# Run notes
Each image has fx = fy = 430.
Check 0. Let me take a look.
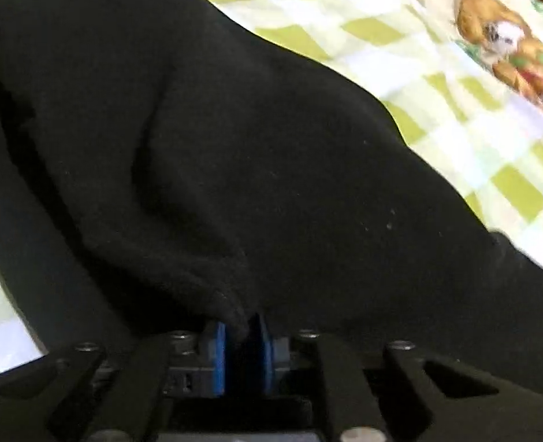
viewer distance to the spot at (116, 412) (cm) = 5.9
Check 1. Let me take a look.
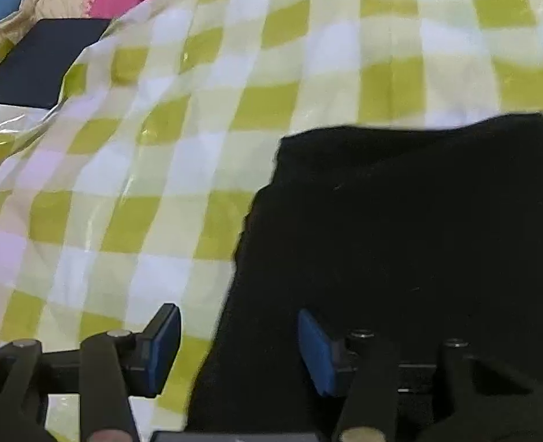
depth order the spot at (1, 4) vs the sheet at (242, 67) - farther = spot at (1, 4)
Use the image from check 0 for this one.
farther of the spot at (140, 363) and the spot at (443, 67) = spot at (443, 67)
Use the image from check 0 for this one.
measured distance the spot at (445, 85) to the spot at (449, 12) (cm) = 35.7
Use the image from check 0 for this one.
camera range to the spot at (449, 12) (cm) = 60.3
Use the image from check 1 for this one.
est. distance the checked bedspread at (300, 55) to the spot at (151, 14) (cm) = 29.7
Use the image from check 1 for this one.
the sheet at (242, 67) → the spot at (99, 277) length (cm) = 24.8
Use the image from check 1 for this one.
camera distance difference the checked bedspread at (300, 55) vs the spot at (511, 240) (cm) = 20.1
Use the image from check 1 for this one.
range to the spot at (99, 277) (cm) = 36.1
